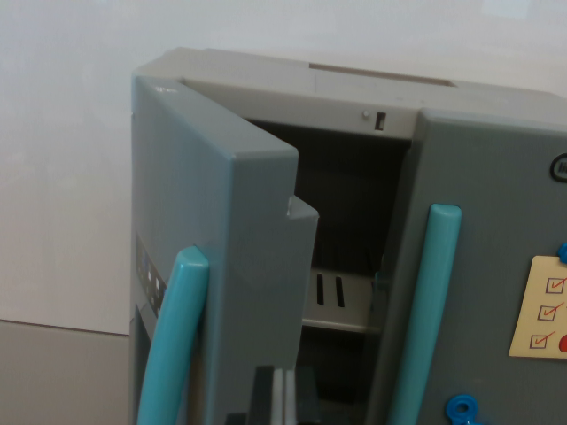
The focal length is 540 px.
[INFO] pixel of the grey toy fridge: (354,88)
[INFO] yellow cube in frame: no
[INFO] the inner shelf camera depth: 46.3 cm
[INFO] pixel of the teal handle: (173,345)
